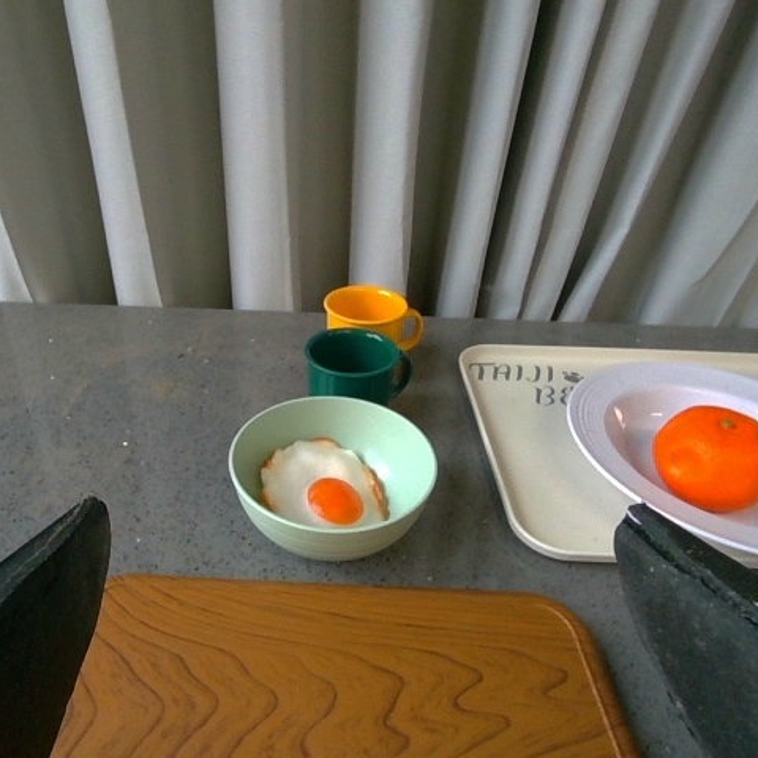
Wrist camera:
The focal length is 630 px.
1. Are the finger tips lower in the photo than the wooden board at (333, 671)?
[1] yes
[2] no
2
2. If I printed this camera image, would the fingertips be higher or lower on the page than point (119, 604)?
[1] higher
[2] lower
1
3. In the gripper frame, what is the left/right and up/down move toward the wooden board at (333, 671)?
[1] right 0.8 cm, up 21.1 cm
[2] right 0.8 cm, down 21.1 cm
2
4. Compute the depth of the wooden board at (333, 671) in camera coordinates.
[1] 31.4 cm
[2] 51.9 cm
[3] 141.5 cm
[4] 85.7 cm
1
